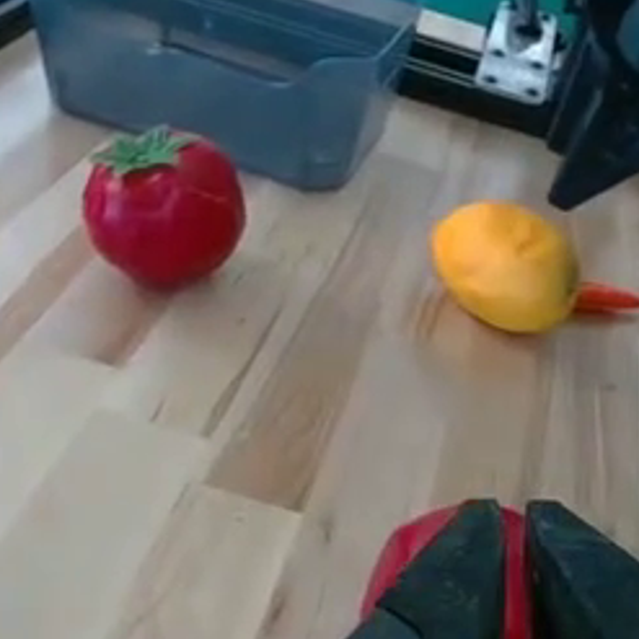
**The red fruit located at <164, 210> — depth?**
I'd say 0.345 metres.

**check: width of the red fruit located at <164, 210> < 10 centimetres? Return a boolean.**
true

